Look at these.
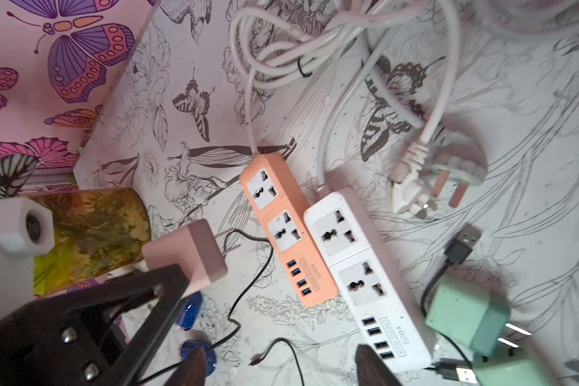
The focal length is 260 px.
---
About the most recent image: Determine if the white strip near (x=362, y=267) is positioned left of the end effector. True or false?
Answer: False.
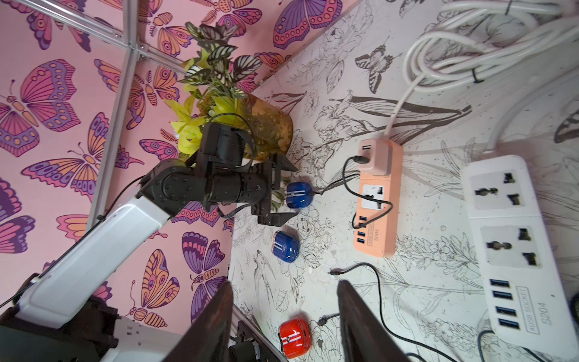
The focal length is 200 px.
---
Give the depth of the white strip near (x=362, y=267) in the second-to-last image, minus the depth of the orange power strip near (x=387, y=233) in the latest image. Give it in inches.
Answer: -2.0 in.
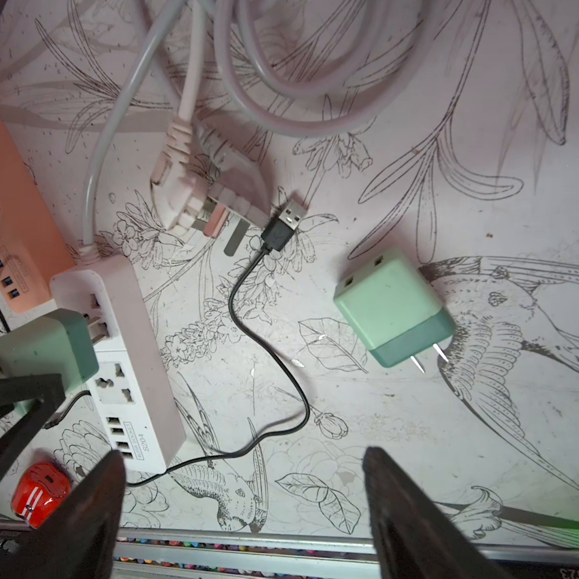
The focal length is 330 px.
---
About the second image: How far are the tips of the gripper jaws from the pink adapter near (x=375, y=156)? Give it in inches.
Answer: 8.6 in.
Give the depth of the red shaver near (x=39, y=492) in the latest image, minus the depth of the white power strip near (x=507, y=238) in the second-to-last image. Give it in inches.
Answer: 5.6 in.
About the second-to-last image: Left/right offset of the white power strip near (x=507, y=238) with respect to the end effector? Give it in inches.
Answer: 8.2 in right.
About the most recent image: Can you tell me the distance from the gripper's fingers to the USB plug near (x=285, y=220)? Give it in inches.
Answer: 5.0 in.
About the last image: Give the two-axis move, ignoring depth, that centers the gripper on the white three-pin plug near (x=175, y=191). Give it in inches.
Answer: 1.5 in left / 2.0 in up.
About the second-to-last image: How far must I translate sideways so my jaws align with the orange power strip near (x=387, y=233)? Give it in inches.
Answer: 5.6 in right.
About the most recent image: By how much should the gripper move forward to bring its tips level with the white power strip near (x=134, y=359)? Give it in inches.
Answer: 4.9 in.
